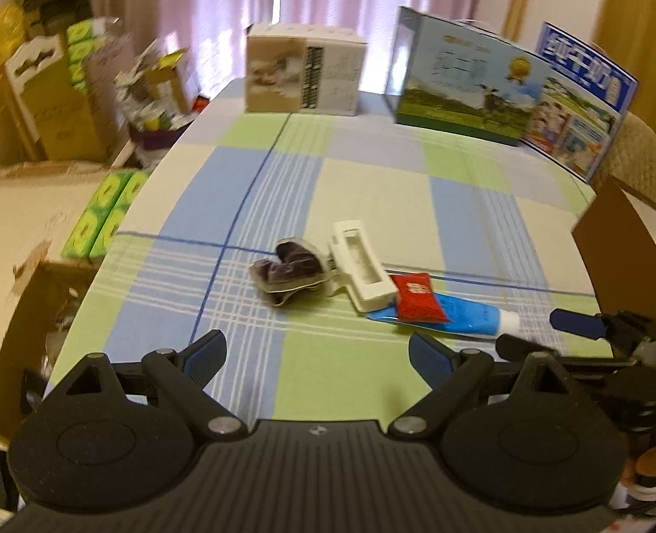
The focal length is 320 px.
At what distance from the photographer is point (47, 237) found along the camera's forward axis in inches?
23.08

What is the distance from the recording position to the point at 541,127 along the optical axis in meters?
0.511

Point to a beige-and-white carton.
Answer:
(303, 70)

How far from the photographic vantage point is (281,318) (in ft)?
0.836

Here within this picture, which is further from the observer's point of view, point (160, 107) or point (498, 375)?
point (160, 107)

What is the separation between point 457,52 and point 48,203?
3.587 feet

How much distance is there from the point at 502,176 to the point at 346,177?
10.73 inches

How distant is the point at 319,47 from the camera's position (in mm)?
387

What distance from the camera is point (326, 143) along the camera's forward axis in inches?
16.84

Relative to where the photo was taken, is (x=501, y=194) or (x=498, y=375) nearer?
(x=498, y=375)

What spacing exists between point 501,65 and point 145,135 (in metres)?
0.986

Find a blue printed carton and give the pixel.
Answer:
(582, 102)

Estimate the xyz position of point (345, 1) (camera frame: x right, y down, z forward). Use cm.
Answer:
(8.5, -112.9, 100.3)

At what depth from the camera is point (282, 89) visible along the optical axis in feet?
1.427

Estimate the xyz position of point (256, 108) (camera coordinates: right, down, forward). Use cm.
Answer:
(-11.4, -25.3, 45.6)

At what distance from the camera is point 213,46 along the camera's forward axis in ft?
3.745

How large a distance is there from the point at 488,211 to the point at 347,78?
291 millimetres

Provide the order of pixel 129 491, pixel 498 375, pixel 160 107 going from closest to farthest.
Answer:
pixel 129 491 < pixel 498 375 < pixel 160 107

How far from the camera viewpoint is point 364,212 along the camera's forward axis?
1.137 feet
